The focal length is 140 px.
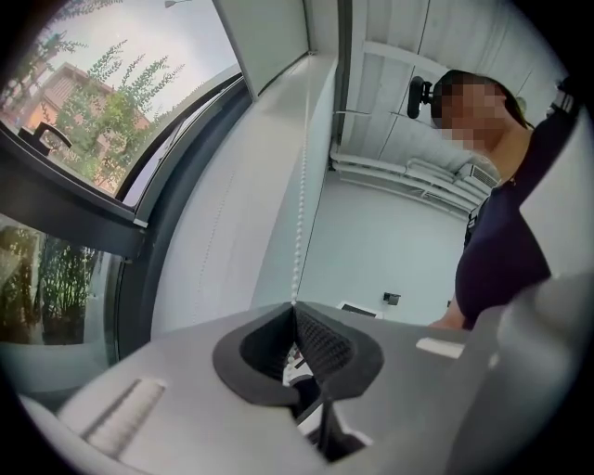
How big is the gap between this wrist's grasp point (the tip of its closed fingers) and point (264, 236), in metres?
0.133

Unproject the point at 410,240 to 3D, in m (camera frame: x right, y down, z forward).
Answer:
(1.696, 0.080, 1.693)

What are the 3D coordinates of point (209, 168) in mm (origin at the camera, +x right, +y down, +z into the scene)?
(-205, -163, 292)

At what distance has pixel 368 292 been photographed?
63.00 inches

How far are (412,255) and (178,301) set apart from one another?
7.850 feet

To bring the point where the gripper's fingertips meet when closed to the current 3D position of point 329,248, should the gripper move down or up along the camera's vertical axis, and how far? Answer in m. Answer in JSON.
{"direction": "down", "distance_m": 0.116}

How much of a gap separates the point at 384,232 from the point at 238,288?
6.832ft

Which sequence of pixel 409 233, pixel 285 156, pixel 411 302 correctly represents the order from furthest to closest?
pixel 409 233
pixel 411 302
pixel 285 156

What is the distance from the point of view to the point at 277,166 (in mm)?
256

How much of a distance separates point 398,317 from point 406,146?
231.0 centimetres

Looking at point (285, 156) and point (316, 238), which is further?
point (316, 238)

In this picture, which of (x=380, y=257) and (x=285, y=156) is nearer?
(x=285, y=156)

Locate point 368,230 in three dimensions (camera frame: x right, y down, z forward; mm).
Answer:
(1037, -66, 1803)

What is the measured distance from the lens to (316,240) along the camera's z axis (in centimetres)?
184.1

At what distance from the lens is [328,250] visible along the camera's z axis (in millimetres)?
1796

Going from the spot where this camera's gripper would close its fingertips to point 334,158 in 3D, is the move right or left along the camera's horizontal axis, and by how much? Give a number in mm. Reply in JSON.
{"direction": "right", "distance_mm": 508}

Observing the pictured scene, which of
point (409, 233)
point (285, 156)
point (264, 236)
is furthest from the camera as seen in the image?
point (409, 233)

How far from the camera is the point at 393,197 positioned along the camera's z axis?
74.18 inches

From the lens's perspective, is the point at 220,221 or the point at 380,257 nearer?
the point at 220,221

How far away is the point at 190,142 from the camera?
260 millimetres

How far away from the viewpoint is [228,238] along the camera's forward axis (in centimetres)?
22.9

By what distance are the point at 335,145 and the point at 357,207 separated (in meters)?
0.914

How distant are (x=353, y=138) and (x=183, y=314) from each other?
2.236 m

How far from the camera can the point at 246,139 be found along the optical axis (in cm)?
30.0

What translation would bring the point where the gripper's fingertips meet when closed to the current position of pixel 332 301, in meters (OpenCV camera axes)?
(0.476, 0.770, 1.513)

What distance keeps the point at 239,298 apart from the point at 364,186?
7.553 feet

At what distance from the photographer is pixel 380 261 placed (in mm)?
1683
